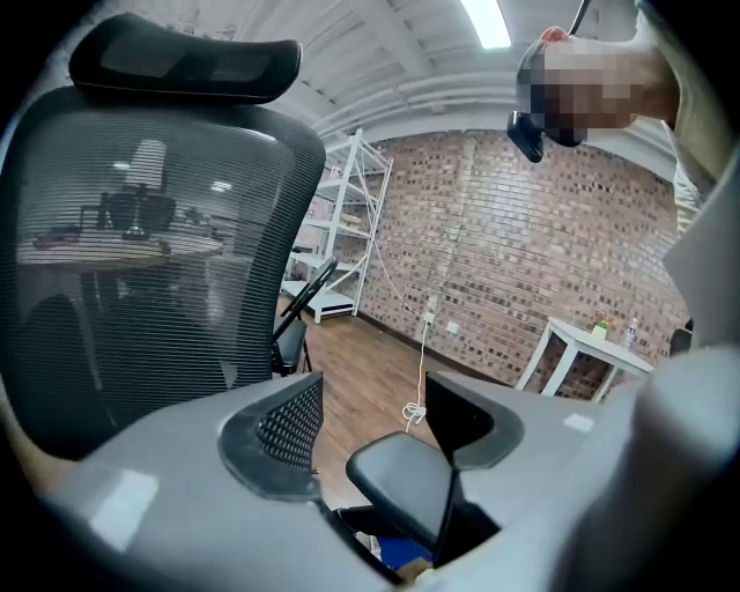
The spot at pixel (435, 281) lies at a distance from the brick wall at (520, 266) of about 0.77 meters.
The z-distance from the camera to the brick wall at (520, 266) is 1.17 meters.
The spot at pixel (435, 281) appears at a camera distance of 1.63 meters.
The depth offset of the spot at pixel (406, 259) relative to the spot at pixel (245, 246) is 1.64 meters.
From the viewpoint of this photo, the spot at pixel (365, 374) is 1.22 meters away.
